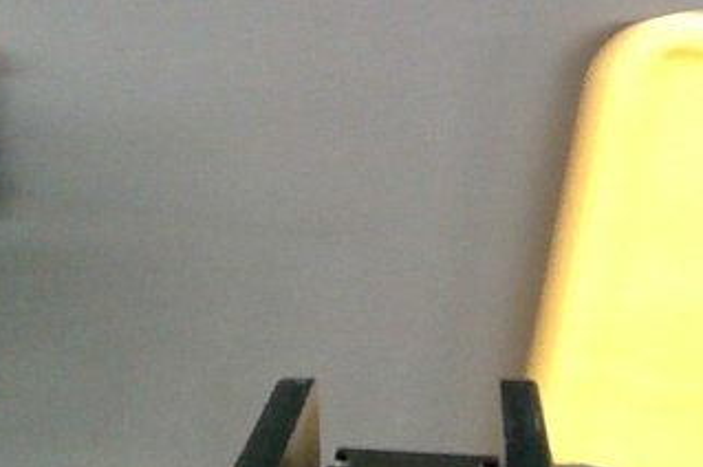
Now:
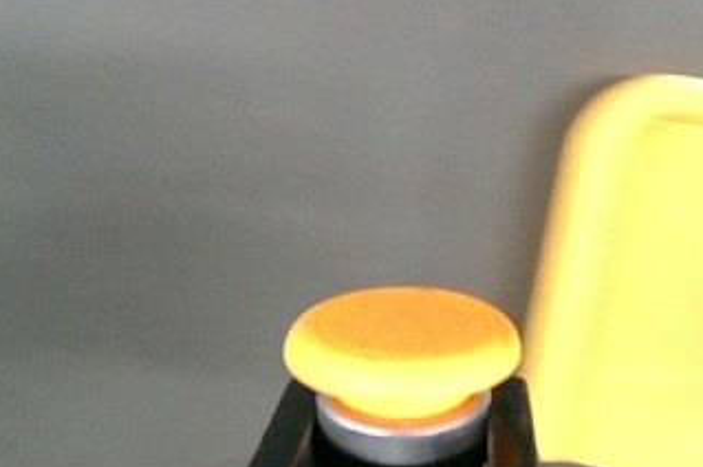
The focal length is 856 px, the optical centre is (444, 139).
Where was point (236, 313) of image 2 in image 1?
[295, 245]
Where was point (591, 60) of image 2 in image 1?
[608, 11]
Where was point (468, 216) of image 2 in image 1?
[502, 150]
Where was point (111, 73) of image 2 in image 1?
[187, 25]
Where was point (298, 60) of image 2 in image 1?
[355, 12]
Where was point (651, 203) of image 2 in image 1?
[659, 135]
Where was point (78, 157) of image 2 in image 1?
[154, 102]
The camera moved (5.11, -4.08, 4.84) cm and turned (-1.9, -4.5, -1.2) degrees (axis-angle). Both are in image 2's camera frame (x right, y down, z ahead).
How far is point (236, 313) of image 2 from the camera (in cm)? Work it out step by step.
Match in image 1: (295, 245)
Lens distortion: small
Without the rotation = (295, 245) rotated by (1.9, 4.5, 1.2) degrees = (362, 213)
Disparity in x = 362 - 236 = 126 px
Pixels from centre = 362 - 444 = -82 px
Depth = (focal length × move right - pixels from centre × move ahead) / disparity = (856 × 5.11 - (-82) × 4.84) / 126 = (4374.16 - (-396.88)) / 126 = 4771.04 / 126 = 37.9 cm
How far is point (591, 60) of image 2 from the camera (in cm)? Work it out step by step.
Match in image 1: (608, 11)
Lens distortion: small
Without the rotation = (608, 11) rotated by (1.9, 4.5, 1.2) degrees = (683, -17)
Disparity in x = 683 - 591 = 92 px
Pixels from centre = 683 - 444 = 239 px
Depth = (focal length × move right - pixels from centre × move ahead) / disparity = (856 × 5.11 - 239 × 4.84) / 92 = (4374.16 - 1156.76) / 92 = 3217.4 / 92 = 35.0 cm
